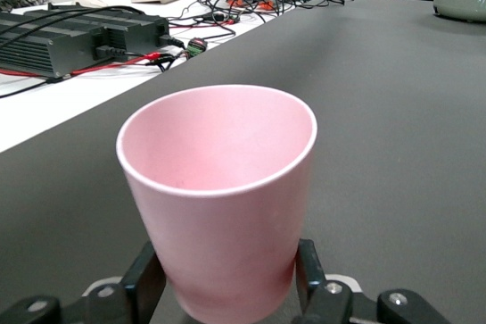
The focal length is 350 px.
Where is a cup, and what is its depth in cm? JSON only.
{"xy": [215, 157], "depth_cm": 16.1}
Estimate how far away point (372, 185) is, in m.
0.295
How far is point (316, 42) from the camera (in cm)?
73.4
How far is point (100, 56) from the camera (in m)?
0.548
